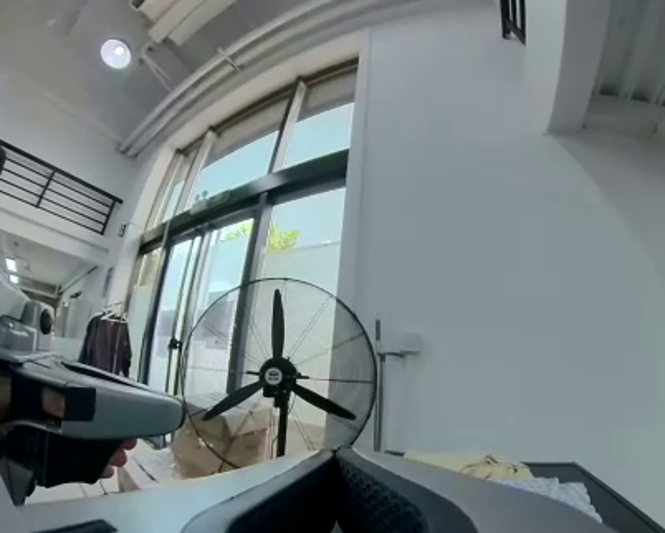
From the lens, the spot at pixel column 358, row 169 is about 1.46 m away.
From the lens, the spot at pixel column 483, row 217 is about 1.03 m away.
From the lens, the spot at pixel column 363, row 177 is about 1.42 m away.
From the lens, the spot at pixel column 573, row 374 is about 0.64 m away.
From the lens, the spot at pixel column 417, row 437 is about 0.79 m away.
From the lens, the spot at pixel column 187, row 189 is about 3.08 m away.
